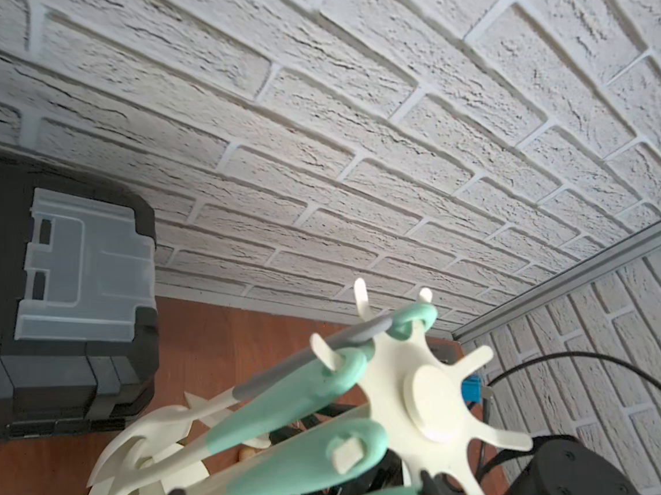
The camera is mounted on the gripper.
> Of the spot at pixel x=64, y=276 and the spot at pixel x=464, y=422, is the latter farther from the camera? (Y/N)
N.
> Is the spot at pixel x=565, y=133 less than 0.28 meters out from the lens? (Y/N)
N.
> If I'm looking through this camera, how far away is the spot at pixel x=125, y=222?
~0.359 meters.
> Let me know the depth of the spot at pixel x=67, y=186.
~0.346 meters.
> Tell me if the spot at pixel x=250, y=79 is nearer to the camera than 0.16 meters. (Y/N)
N.
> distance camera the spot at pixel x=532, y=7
~0.352 meters.
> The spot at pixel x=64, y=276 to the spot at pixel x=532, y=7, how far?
~0.440 meters.
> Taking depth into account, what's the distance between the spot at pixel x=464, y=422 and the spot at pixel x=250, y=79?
~0.314 meters.
